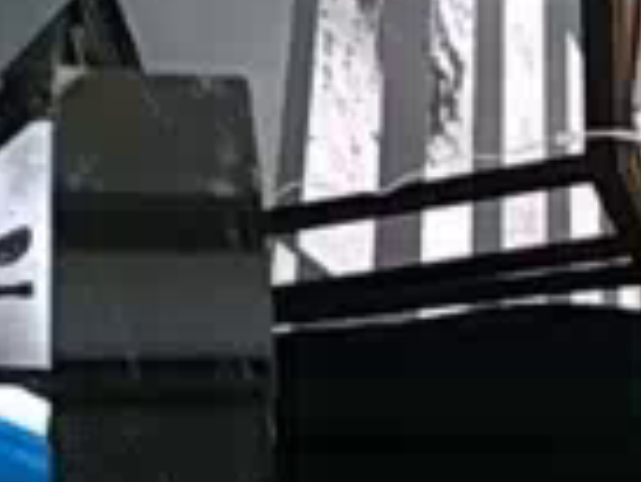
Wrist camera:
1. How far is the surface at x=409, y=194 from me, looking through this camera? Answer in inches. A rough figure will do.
53
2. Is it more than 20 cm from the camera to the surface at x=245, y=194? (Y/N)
N
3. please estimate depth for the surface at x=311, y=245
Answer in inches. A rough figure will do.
99
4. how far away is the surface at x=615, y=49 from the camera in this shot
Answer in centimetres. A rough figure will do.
128
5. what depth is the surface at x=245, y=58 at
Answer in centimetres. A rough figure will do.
238
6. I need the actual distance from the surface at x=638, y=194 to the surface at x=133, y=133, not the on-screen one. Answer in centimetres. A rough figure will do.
122
